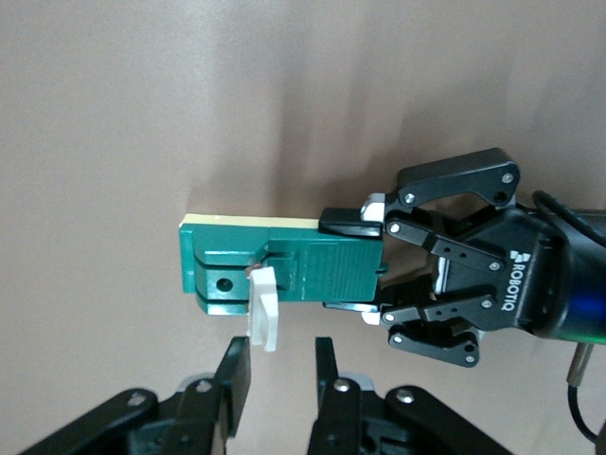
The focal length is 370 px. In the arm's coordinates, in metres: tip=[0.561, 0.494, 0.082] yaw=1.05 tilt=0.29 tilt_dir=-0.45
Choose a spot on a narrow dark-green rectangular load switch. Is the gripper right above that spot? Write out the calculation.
Narrow dark-green rectangular load switch: pixel (318, 265)
Going straight down, the gripper lands at: (284, 290)
Gap right in the picture ≈ 0.022 m
Gap up in the picture ≈ 0.015 m
Picture right, in the arm's axes = (cos(yaw), sin(yaw)) = (cos(1.05), sin(1.05)) = (0.498, 0.867)
Picture up, in the arm's axes = (-sin(yaw), cos(yaw)) = (-0.867, 0.498)
Move = gap right × picture right + gap up × picture up = 0.022 × (0.498, 0.867) + 0.015 × (-0.867, 0.498) = (-0.002, 0.027) m
Target = tip + move = (0.561, 0.494) + (-0.002, 0.027) = (0.559, 0.521) m
Length of the move = √((-0.002)² + 0.027²) = 0.027 m
Lined up (within 0.02 m)? 0.027 ≥ 0.02, so no
